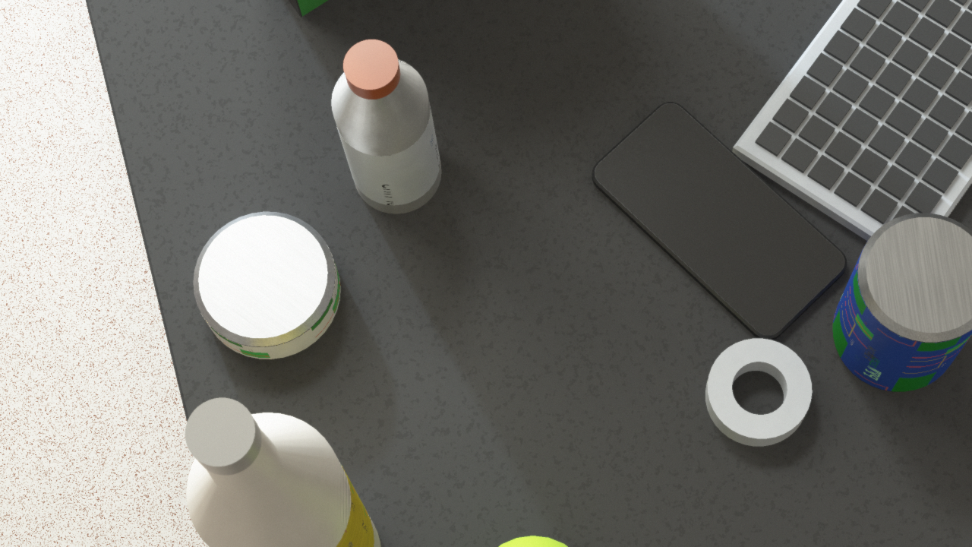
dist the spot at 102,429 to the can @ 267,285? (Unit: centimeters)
80.2

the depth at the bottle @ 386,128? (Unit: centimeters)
100.4

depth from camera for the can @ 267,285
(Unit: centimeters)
106.7

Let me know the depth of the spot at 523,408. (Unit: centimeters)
107.1

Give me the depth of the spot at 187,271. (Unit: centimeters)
110.9

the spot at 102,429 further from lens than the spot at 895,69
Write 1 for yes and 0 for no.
1

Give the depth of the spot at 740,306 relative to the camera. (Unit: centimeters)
107.7

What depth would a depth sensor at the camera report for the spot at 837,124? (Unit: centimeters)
110.2

